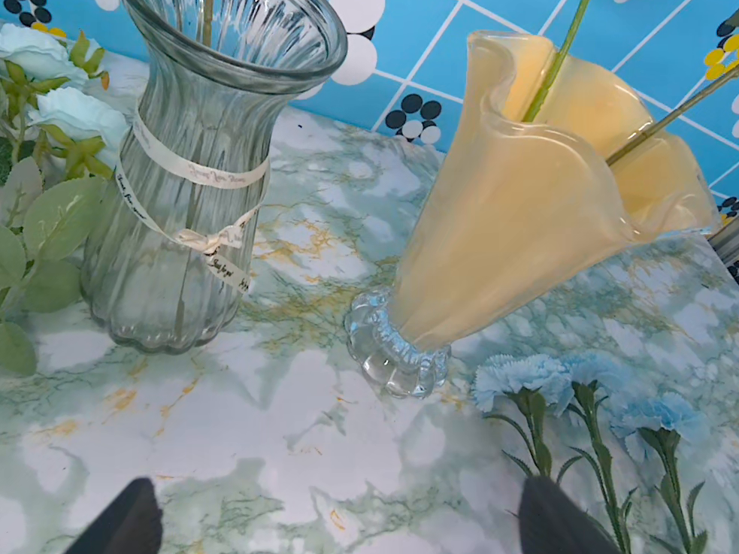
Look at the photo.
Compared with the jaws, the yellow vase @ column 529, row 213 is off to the right.
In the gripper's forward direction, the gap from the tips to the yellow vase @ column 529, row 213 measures 161 mm.
